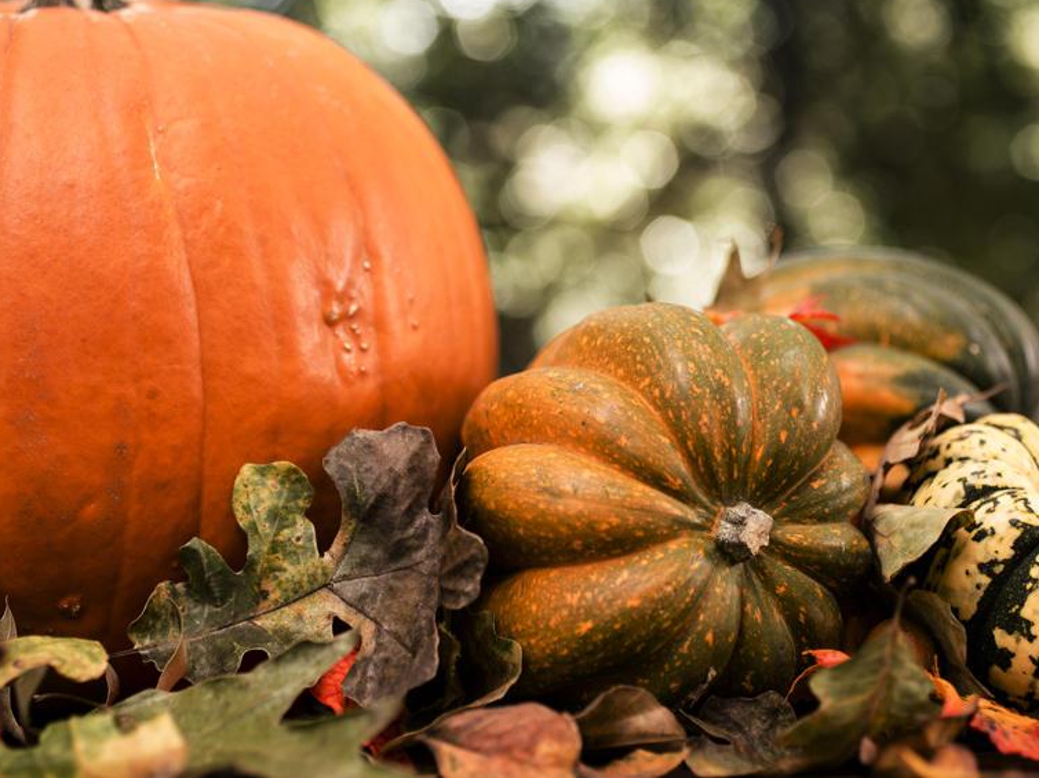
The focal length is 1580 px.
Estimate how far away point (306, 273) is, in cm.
56.7
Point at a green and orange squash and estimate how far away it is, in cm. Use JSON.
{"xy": [663, 501], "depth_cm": 49.7}
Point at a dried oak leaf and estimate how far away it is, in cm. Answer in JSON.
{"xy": [334, 583], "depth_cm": 50.9}
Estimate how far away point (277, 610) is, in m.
0.505
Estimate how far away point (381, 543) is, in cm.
51.2
